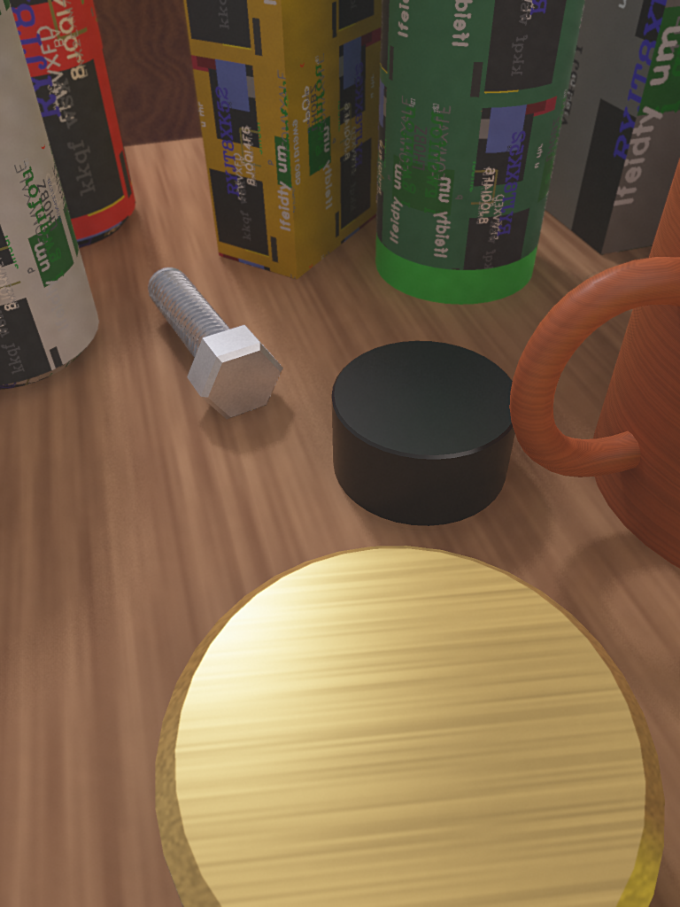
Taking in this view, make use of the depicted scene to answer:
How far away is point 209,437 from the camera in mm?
227

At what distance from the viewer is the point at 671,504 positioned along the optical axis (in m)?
0.180

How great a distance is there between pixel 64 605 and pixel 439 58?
0.648 ft

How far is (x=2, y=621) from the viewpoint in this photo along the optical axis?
0.178m

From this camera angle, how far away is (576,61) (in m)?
0.297

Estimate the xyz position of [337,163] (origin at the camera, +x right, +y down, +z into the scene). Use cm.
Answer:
(-0.1, -11.9, 29.3)

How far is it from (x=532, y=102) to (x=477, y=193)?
0.033 metres

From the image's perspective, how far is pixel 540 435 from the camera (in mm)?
170

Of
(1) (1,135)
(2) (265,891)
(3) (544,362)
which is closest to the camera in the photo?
(2) (265,891)

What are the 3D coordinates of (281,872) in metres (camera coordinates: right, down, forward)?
(-0.009, 0.061, 0.105)

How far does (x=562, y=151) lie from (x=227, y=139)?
151mm

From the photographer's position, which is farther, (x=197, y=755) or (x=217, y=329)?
(x=217, y=329)

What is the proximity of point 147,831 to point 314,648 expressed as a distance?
5.2 cm

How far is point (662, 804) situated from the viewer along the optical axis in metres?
0.114

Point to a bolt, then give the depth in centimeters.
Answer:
[220, 354], 21.7 centimeters

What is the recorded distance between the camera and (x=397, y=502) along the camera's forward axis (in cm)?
19.4

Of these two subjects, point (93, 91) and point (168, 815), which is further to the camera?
point (93, 91)

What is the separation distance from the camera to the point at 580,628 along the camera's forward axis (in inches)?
5.34
